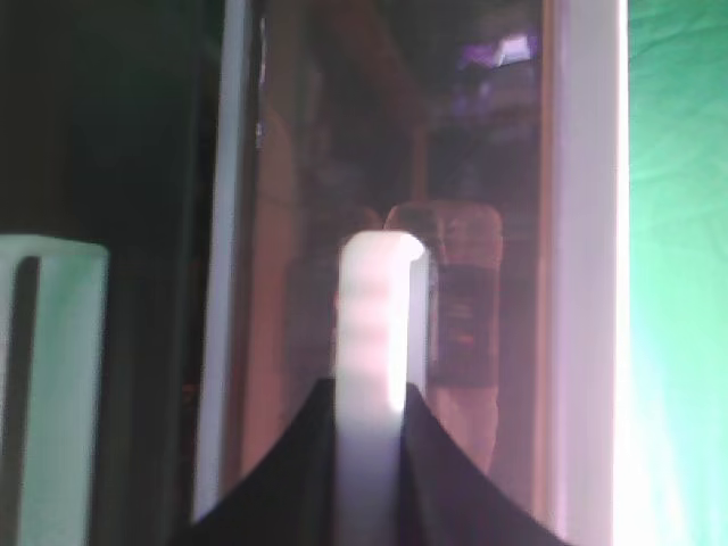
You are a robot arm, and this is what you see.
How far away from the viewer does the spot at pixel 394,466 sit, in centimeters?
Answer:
Maybe 9.2 cm.
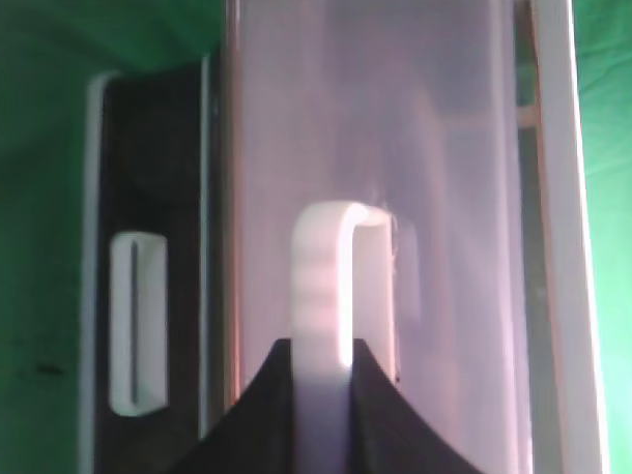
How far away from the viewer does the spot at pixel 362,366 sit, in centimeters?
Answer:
Maybe 9.8 cm.
